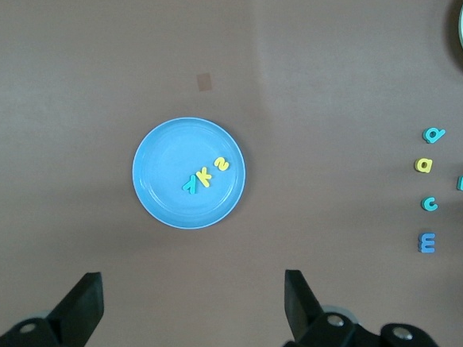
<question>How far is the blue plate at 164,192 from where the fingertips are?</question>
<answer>The blue plate is 40.2 cm away.</answer>
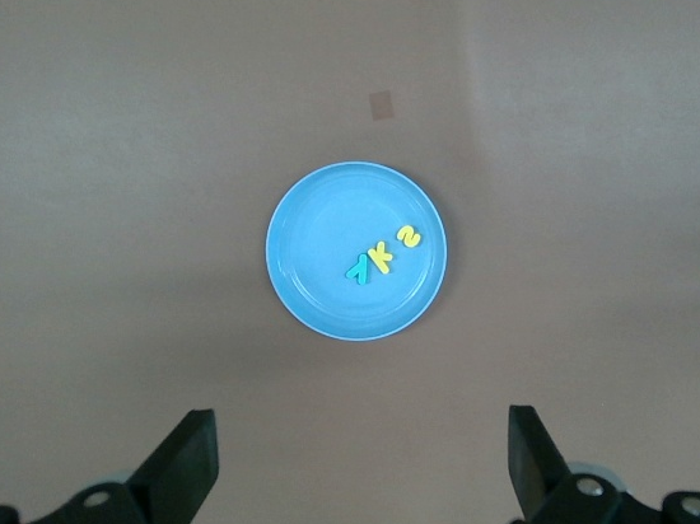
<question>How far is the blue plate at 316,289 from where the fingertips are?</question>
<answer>The blue plate is 40.2 cm away.</answer>
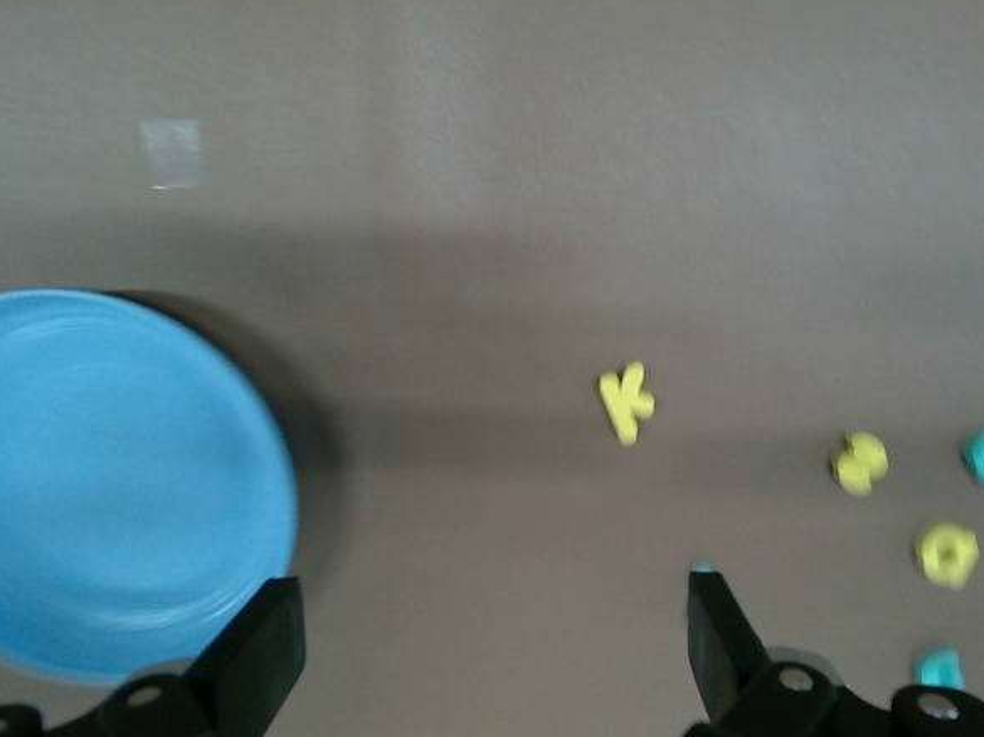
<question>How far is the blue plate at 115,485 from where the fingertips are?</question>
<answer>The blue plate at 115,485 is 25.5 cm away.</answer>
